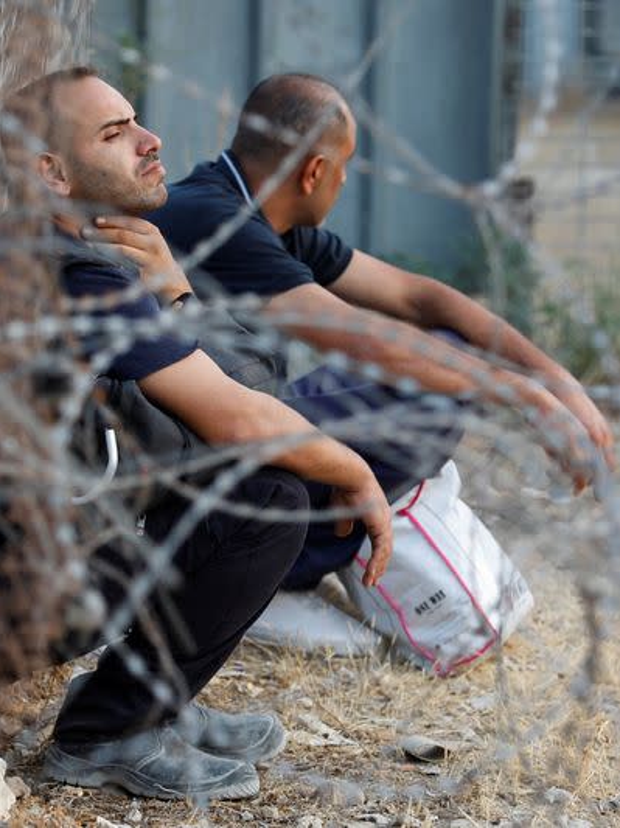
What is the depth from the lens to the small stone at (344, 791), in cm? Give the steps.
Edges: (316, 790), (365, 797)
Actual size across the line of sight: about 10.2 cm
Size in the image = sqrt((365 - 316)^2 + (797 - 790)^2) = 49 px
Focal length: about 3140 px
Depth = focal length * actual size / size in the image = 3140 * 10.2 / 49 = 653.6 cm
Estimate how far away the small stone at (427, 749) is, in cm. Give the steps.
Edges: (399, 748), (449, 751)
Actual size across the line of sight: about 11.0 cm
Size in the image = sqrt((449 - 399)^2 + (751 - 748)^2) = 50 px
Depth = focal length * actual size / size in the image = 3140 * 11.0 / 50 = 690.8 cm
